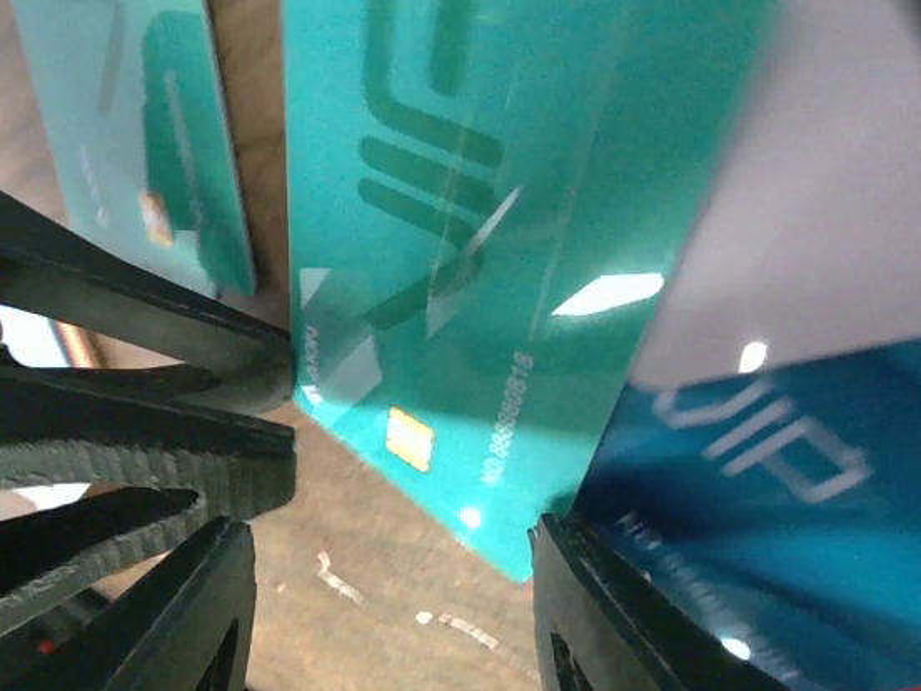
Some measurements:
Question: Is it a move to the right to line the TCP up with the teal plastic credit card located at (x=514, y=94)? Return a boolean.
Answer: True

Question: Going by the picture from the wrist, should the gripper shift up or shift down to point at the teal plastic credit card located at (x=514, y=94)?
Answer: Up

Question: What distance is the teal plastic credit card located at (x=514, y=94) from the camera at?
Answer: 6.9 cm

